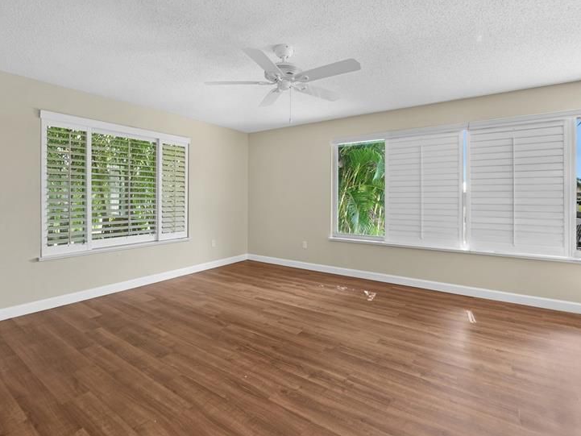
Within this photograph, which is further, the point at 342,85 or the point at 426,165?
the point at 426,165

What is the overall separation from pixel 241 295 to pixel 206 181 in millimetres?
2230

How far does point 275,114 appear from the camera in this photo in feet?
15.1

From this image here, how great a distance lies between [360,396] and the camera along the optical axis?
6.36 feet

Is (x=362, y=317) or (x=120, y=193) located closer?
(x=362, y=317)

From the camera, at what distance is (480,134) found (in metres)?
3.83

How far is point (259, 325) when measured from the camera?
9.78 feet

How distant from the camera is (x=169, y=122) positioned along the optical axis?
4514 mm

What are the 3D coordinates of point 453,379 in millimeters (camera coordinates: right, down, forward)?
(1121, 1111, 2146)

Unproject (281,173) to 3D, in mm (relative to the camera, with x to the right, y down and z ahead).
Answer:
(-175, -835, 5599)

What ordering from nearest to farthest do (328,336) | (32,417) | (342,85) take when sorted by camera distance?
(32,417) → (328,336) → (342,85)

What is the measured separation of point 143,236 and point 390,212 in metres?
3.66

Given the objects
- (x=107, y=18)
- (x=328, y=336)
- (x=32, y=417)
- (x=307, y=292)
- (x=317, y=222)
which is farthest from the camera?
(x=317, y=222)

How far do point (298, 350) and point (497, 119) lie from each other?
357 cm

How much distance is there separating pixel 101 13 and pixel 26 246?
2.58m

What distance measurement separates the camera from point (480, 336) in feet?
9.23

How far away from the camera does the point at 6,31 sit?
225 cm

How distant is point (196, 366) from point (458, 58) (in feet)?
11.3

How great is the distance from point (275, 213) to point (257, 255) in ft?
3.17

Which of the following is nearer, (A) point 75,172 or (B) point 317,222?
(A) point 75,172

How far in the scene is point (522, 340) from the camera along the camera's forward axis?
2.74 meters

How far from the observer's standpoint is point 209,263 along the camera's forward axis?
529 cm

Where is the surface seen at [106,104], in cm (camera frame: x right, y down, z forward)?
(-239, -148, 379)
